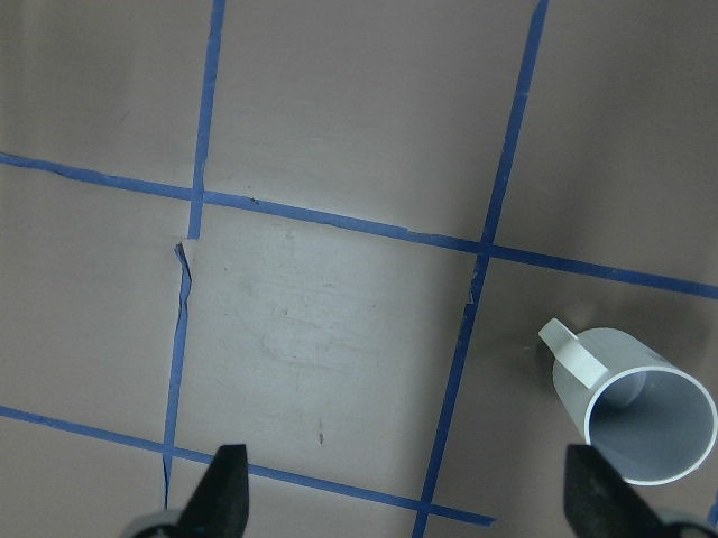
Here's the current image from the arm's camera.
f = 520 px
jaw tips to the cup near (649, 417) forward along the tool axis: 23 centimetres.
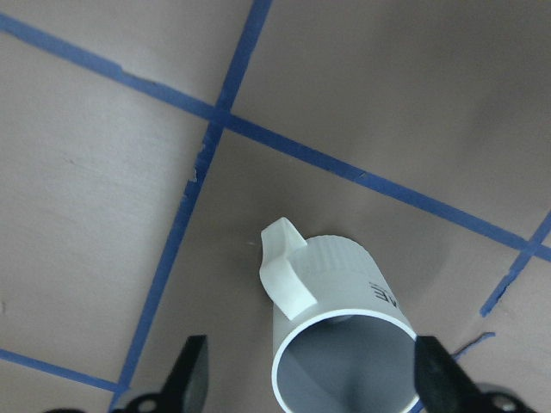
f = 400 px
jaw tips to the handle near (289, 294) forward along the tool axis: 4 centimetres.
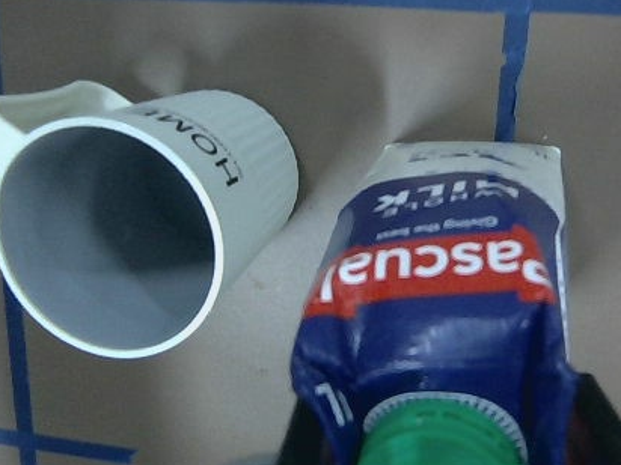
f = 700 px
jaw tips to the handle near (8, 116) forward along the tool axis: 9 centimetres.
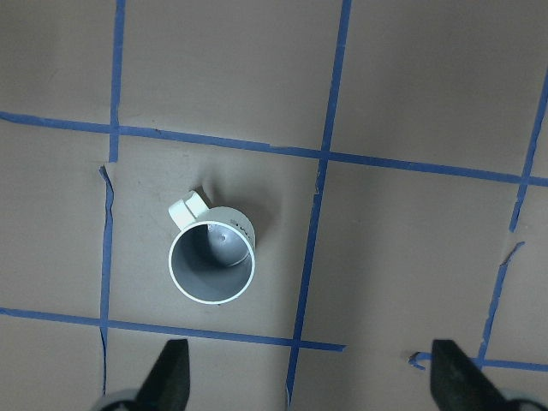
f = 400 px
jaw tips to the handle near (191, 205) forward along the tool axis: 27 centimetres.
